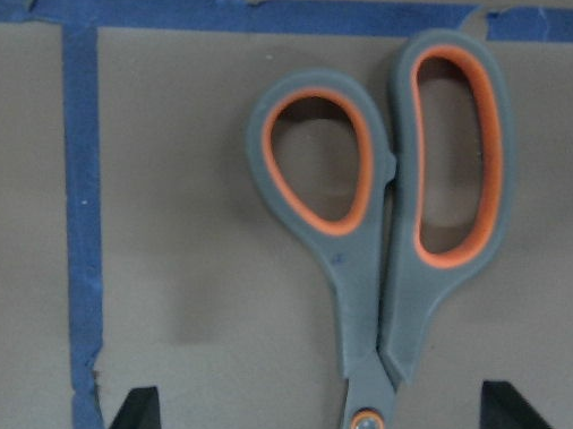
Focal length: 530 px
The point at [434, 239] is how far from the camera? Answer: About 0.168m.
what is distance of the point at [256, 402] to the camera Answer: About 0.172m.
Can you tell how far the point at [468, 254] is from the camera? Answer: About 0.164m.
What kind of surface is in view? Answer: A flat, plain grey surface
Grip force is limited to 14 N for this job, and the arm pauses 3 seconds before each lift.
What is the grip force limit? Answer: 14 N
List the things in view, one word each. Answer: Scissors, tape, gripper
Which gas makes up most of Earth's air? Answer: Nitrogen
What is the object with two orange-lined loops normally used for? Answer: It is used for cutting things such as paper.
